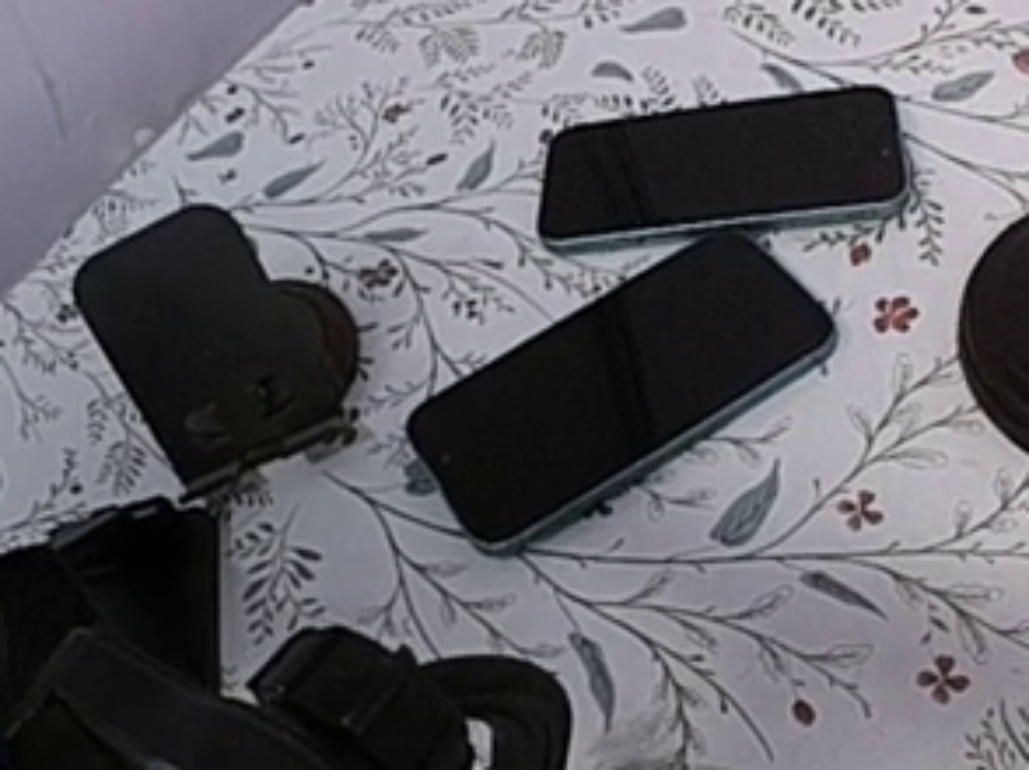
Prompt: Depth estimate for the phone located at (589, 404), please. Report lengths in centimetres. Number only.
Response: 40.2

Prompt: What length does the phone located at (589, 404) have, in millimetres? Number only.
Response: 143

